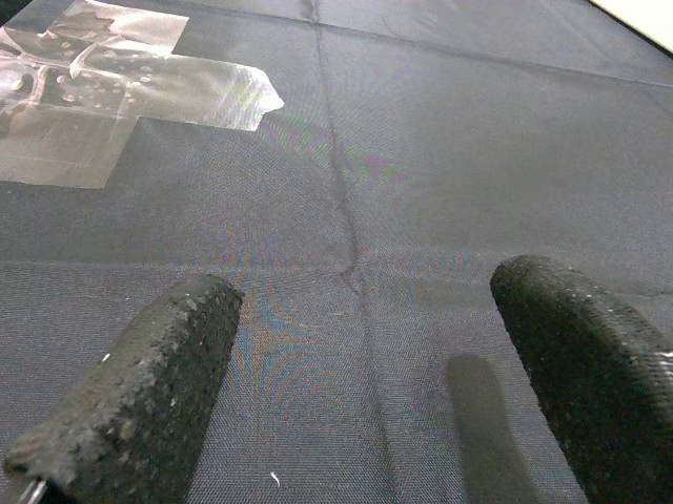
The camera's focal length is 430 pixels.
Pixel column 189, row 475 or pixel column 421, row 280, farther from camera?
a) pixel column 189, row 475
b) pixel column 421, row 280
b
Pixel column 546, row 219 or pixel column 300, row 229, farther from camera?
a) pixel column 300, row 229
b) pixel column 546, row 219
b
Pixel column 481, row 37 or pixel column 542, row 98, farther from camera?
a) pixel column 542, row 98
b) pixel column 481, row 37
b
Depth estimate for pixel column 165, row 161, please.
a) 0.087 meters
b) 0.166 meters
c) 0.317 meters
b
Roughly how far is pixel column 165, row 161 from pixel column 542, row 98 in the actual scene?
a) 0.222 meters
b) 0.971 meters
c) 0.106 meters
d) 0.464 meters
a
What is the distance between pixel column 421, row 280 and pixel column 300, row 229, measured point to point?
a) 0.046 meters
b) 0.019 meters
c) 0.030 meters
a
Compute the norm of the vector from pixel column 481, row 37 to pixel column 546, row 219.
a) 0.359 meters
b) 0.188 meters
b
